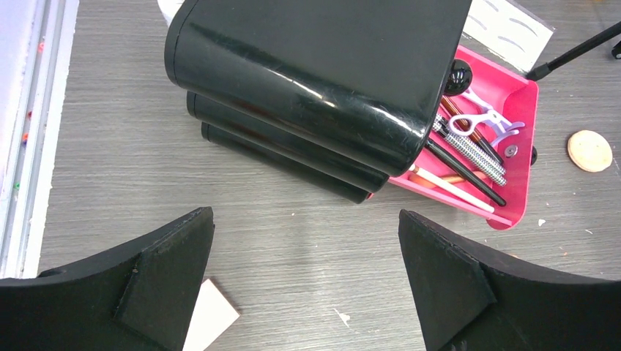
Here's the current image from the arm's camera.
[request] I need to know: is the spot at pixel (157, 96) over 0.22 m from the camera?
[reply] yes
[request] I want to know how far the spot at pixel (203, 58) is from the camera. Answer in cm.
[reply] 20.7
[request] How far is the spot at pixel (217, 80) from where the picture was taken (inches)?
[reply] 8.4
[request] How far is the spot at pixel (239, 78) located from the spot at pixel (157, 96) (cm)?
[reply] 23.3
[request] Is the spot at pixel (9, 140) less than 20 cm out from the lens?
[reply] no
